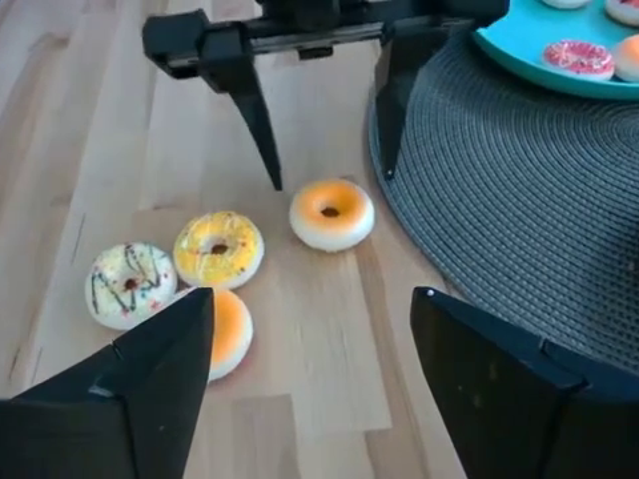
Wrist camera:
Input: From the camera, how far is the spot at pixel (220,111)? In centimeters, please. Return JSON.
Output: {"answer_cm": 32.3}
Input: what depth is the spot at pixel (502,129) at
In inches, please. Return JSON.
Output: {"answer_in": 12.1}
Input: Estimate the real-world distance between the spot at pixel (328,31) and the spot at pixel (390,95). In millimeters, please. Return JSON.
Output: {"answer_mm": 47}
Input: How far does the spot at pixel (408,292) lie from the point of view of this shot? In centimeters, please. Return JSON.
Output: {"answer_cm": 23.6}
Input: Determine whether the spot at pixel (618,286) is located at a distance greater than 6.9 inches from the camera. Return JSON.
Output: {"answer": true}
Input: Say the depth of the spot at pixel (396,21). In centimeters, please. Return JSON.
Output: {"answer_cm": 22.6}
